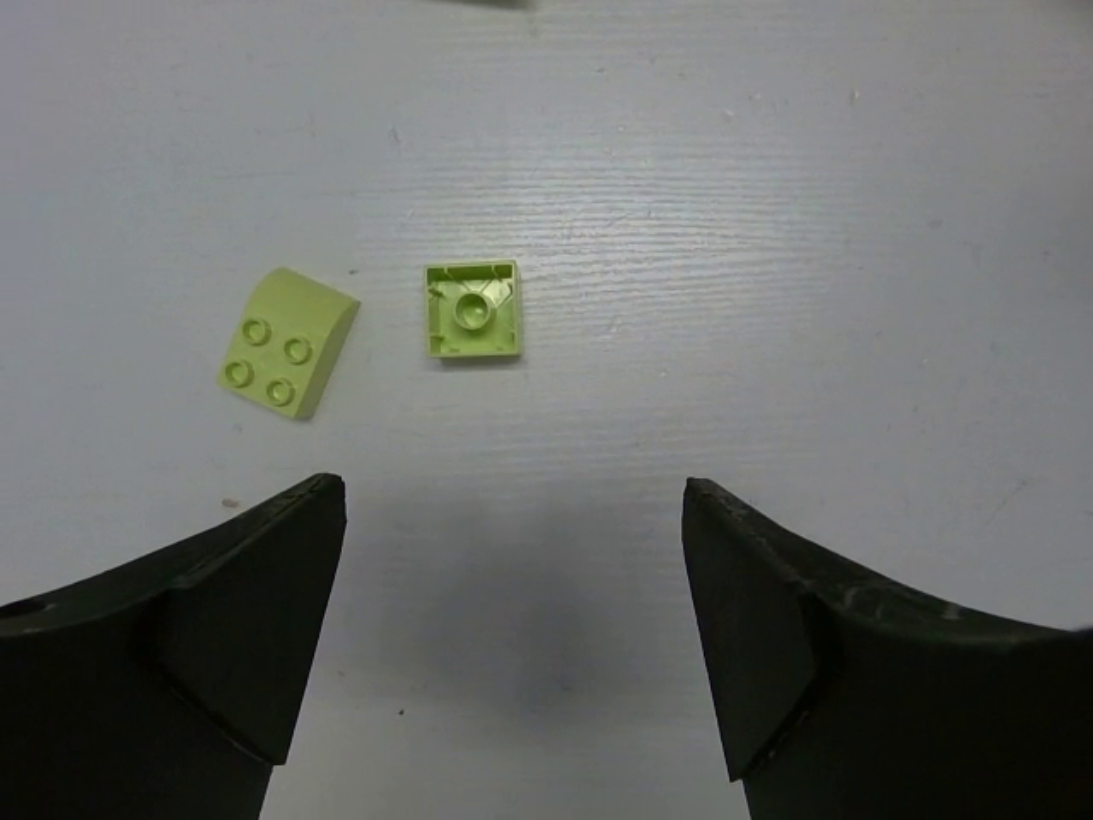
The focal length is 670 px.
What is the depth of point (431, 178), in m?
0.246
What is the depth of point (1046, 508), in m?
0.245
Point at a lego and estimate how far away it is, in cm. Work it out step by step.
Pixel: (298, 320)
Edge pixels: (261, 403), (313, 281)
Size in the image = √((313 − 261)² + (403 − 281)²) = 133 px
Actual size ≈ 4.8 cm
Distance = focal length × actual size / size in the image = 670 × 4.8 / 133 = 24.2 cm
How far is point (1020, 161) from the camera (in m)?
0.237
